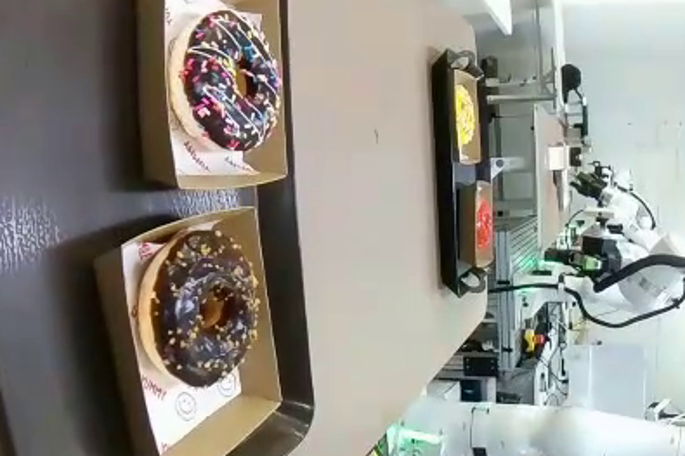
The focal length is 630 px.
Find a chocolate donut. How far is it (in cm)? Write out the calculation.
Pixel: (196, 306)
Edge pixels: (193, 385), (203, 231)
Span in the image = √((203 - 193)² + (385 - 231)²) = 154 px
True span ≈ 9.2 cm
Depth = focal length × true span / span in the image = 630 × 9.2 / 154 = 37.6 cm
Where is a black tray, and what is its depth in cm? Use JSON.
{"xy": [58, 189], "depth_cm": 28.2}
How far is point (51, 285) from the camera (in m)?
0.28
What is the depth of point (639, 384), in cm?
327.7
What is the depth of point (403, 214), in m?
0.79
